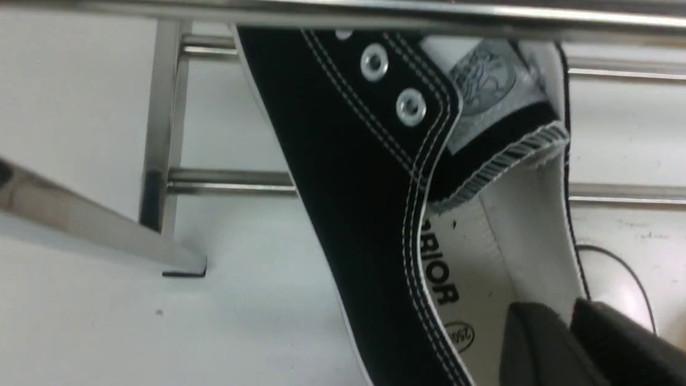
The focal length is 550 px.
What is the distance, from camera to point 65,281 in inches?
11.16

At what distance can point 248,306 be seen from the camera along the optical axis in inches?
11.29

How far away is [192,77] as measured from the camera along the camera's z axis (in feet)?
1.019

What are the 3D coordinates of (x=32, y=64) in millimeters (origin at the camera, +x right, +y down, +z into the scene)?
(-171, -71, 308)

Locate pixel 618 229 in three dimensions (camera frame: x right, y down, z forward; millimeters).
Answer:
(155, 21, 310)

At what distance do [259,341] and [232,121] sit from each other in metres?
0.120

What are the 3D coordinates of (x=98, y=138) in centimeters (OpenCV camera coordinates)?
(-13.2, -2.9, 30.1)

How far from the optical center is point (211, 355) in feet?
0.919

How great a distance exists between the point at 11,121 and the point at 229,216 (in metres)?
0.128

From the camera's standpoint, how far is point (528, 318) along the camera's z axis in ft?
0.353

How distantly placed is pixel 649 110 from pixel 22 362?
1.207 feet

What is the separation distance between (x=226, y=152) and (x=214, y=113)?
0.93 inches

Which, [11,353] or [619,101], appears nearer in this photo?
[11,353]

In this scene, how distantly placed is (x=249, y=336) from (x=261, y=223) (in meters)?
0.059

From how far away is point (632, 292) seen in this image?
302 millimetres

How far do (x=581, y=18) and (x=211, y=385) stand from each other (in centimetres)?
24.5

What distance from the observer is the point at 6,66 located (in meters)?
0.307

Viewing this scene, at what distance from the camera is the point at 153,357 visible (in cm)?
27.8

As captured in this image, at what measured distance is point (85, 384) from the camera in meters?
0.273
